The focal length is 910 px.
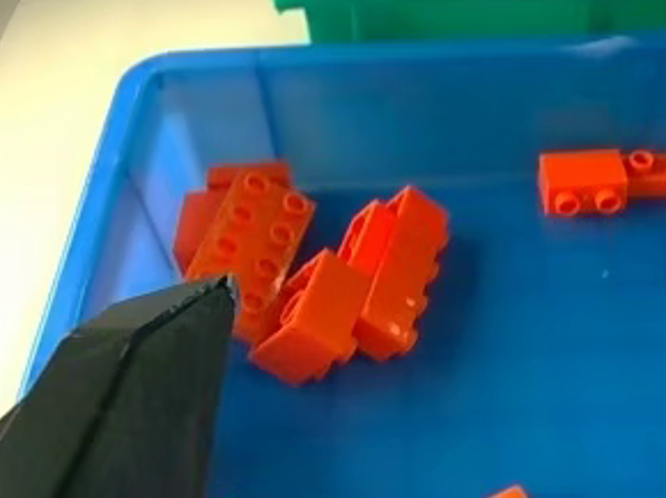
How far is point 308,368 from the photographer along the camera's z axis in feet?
0.902

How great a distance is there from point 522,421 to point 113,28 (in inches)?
11.27

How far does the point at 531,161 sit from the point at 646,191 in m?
0.043

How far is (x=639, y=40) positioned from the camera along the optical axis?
0.299 metres

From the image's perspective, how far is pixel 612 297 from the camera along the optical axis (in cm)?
28.9

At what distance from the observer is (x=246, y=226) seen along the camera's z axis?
1.009 feet

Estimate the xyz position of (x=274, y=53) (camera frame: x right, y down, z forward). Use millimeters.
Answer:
(-19, -66, 312)

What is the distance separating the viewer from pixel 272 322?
0.290 meters

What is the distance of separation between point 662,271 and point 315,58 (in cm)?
13.7

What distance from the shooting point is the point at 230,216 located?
0.306 metres

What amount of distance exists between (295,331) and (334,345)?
12mm

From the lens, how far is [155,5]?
45.8cm

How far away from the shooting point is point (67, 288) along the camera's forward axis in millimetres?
250

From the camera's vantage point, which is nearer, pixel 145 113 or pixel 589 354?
pixel 589 354

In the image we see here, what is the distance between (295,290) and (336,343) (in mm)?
32

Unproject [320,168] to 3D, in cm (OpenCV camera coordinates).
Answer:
(-0.4, -2.9, 33.4)

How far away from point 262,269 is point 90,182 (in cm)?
5.9

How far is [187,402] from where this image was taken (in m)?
0.086

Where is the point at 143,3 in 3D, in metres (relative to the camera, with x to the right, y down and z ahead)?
(-0.091, -0.120, 0.461)
